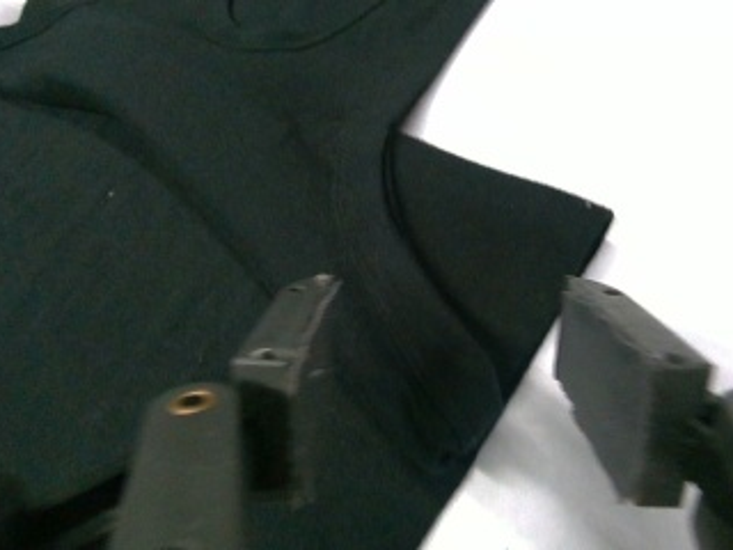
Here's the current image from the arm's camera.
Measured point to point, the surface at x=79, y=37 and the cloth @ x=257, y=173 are 17.6 cm apart.
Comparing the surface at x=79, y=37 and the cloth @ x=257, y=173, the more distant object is the surface at x=79, y=37.
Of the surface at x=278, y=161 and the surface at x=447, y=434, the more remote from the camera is the surface at x=278, y=161.
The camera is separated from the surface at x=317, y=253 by 14.9 cm.
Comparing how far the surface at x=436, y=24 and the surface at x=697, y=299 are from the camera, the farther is the surface at x=436, y=24.
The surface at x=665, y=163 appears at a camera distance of 13.5 cm.
